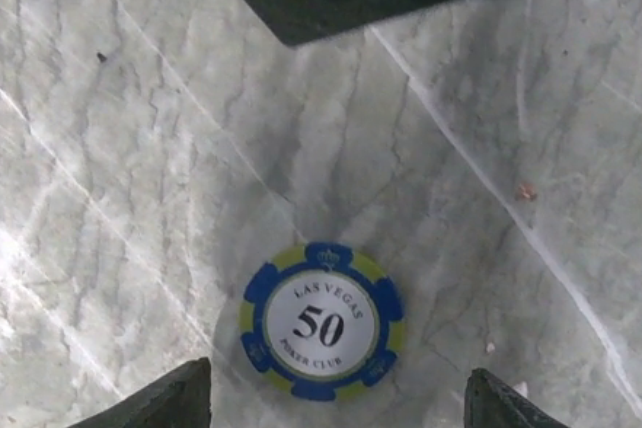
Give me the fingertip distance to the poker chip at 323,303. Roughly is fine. about 0.02 meters
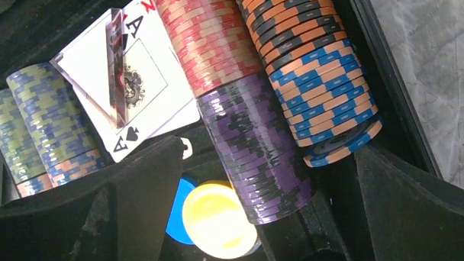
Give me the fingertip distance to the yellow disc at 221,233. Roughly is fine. about 0.09 meters
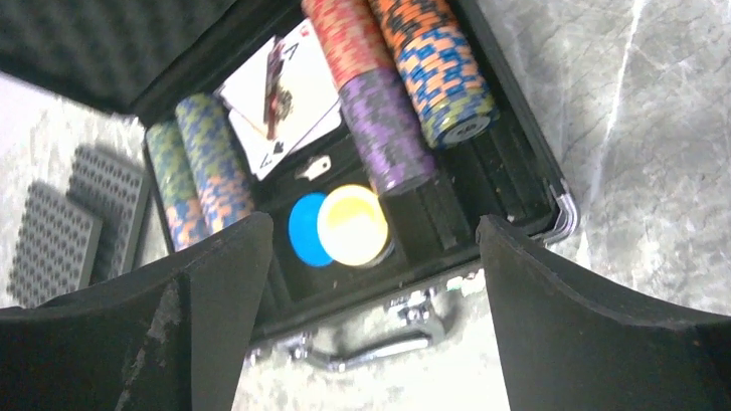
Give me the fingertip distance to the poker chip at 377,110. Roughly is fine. about 0.11 meters
